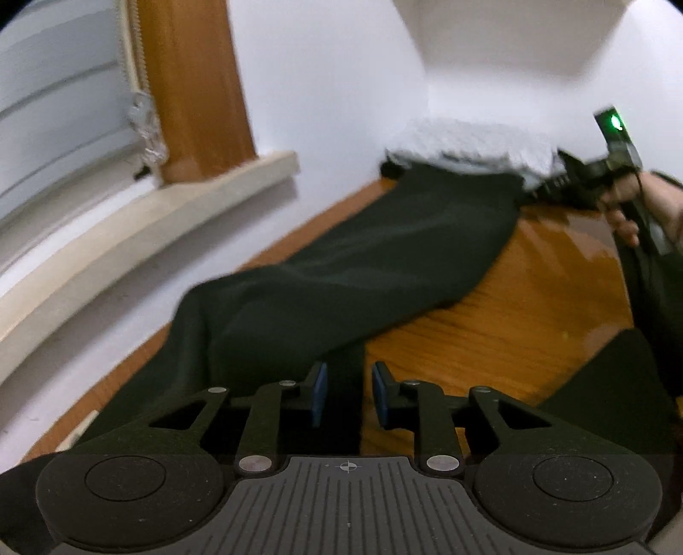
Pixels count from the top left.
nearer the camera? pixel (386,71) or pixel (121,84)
pixel (121,84)
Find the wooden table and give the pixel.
(533,290)
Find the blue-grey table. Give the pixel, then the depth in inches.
not in this picture
